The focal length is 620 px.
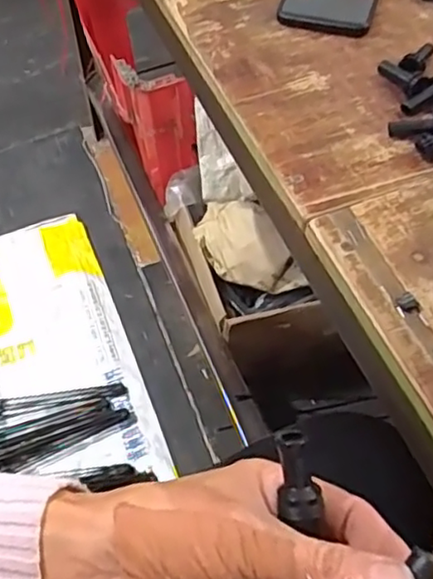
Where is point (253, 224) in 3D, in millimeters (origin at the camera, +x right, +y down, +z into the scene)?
(54, -100, 944)

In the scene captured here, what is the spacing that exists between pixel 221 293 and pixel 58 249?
41.3cm

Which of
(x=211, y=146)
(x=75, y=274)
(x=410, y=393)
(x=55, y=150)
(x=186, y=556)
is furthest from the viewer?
(x=55, y=150)

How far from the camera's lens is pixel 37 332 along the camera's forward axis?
115.1 centimetres

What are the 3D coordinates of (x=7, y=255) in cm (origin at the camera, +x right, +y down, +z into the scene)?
(-41.9, -6.8, 120.4)

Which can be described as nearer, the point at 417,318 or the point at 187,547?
the point at 187,547

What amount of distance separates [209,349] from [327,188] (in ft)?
1.97

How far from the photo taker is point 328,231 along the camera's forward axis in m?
0.40

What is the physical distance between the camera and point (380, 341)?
0.37 metres

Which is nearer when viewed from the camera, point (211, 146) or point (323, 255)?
point (323, 255)

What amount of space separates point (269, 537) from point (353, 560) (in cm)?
3.0

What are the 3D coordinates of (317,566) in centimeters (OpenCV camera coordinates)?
(3.5, 9.8, 24.7)

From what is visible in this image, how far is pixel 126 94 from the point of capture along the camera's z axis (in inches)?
35.33

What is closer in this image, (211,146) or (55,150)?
(211,146)

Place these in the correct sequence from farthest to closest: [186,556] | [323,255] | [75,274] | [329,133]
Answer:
[75,274] → [329,133] → [323,255] → [186,556]

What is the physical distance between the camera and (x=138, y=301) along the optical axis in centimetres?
120.1

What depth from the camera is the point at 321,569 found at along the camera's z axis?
0.810 ft

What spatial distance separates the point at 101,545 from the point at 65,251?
3.361 feet

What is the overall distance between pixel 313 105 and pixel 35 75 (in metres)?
1.23

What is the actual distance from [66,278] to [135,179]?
0.24 m

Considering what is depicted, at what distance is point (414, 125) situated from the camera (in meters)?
0.43

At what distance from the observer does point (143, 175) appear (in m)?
1.15

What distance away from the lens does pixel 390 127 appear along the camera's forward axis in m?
0.44
